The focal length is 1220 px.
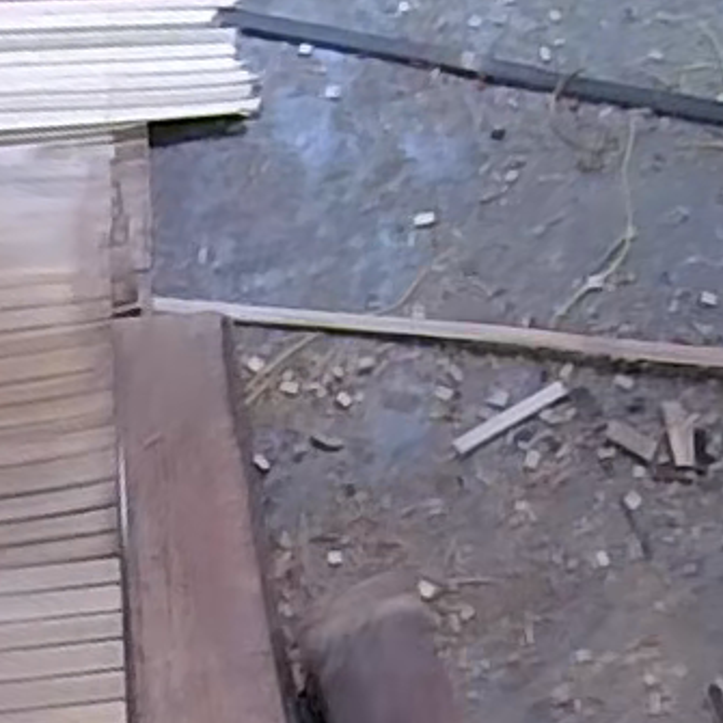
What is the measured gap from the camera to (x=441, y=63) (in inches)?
31.13

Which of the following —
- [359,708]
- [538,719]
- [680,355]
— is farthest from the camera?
[680,355]

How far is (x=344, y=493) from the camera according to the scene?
67.0cm

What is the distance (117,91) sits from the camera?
2.463 ft

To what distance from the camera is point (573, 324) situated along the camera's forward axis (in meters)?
0.723

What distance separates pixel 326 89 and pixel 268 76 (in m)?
0.038

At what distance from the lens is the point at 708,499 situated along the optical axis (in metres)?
0.683

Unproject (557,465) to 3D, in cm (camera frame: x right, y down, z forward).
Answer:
(10.8, 5.7, 68.7)

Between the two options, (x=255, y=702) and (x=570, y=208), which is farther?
(x=570, y=208)

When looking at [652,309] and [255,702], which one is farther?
[652,309]

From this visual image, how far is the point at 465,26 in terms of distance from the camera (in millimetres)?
804

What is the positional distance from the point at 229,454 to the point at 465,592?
0.485ft

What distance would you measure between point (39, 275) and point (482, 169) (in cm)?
28.9

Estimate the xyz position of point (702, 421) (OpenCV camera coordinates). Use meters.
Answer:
(0.189, 0.033, 0.701)

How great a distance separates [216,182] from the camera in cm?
74.4

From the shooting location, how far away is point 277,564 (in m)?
0.649

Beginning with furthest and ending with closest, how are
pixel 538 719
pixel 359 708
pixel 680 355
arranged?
1. pixel 680 355
2. pixel 538 719
3. pixel 359 708

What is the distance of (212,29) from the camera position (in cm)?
77.8

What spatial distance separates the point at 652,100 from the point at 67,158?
14.65 inches

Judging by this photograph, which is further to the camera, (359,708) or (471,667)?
(471,667)

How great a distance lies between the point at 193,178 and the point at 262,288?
0.287ft

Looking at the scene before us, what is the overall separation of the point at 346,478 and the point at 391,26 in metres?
0.311

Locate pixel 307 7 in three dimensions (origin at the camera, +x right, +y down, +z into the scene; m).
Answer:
(-0.035, -0.232, 0.795)
